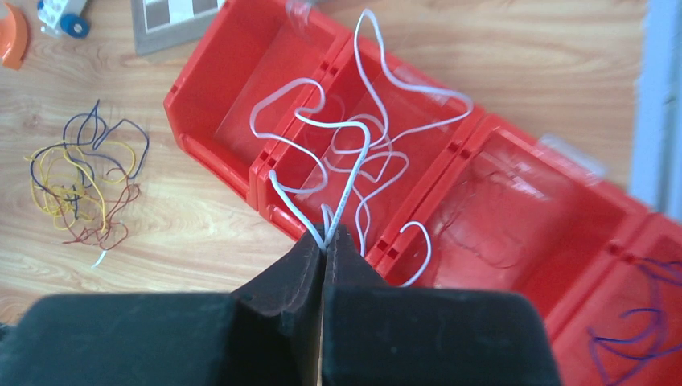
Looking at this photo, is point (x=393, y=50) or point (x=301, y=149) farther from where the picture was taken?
point (x=393, y=50)
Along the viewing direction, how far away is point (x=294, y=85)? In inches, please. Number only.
14.3
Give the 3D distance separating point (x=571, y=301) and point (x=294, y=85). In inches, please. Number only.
12.0
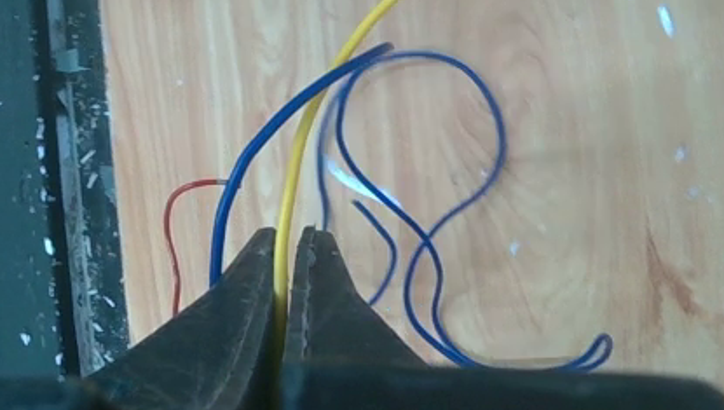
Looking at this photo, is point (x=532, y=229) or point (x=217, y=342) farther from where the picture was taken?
point (x=532, y=229)
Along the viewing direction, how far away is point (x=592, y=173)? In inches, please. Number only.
8.8
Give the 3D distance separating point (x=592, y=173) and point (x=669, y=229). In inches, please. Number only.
1.0
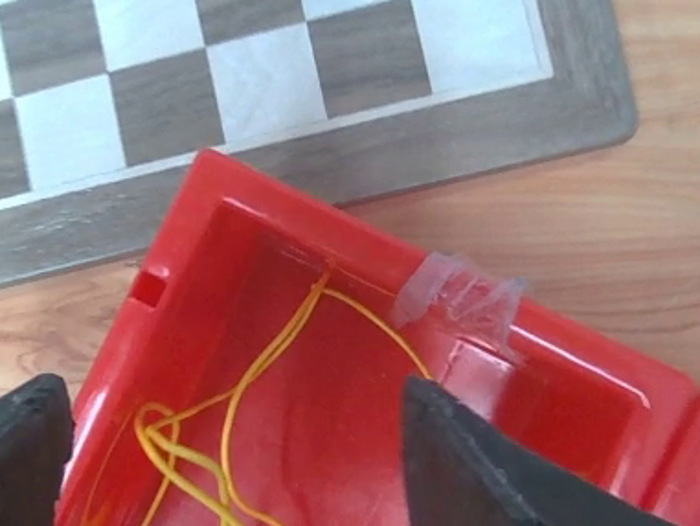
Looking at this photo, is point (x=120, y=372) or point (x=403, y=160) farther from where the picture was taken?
point (x=403, y=160)
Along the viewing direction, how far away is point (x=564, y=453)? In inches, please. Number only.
8.2
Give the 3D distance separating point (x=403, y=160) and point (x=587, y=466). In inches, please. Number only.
3.8
